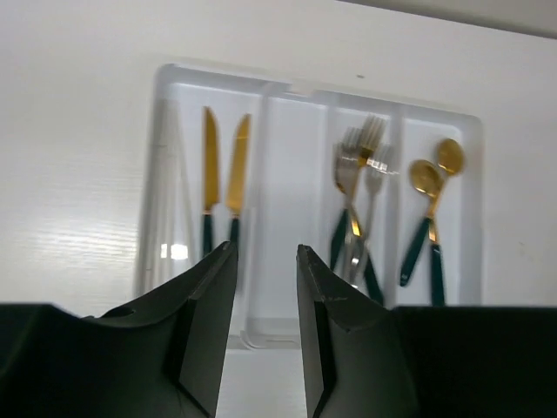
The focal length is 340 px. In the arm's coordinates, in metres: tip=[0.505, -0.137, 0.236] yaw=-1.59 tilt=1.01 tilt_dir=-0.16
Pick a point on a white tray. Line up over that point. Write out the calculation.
White tray: at (292, 200)
Where the gripper would land: (228, 249)
Offset right in the picture ≈ 0.069 m
Offset up in the picture ≈ 0.053 m
Picture right, in the arm's axes = (cos(yaw), sin(yaw)) = (cos(-1.59), sin(-1.59)) = (-0.019, -1.000)
Picture up, in the arm's axes = (-sin(yaw), cos(yaw)) = (1.000, -0.019)
Move = offset right × picture right + offset up × picture up = 0.069 × (-0.019, -1.000) + 0.053 × (1.000, -0.019) = (0.052, -0.070) m
Goal = tip + move = (0.505, -0.137) + (0.052, -0.070) = (0.557, -0.207) m
Length of the move = √(0.052² + (-0.070)²) = 0.087 m
Lined up before the move (within 0.02 m)? 0.087 ≥ 0.02, so no
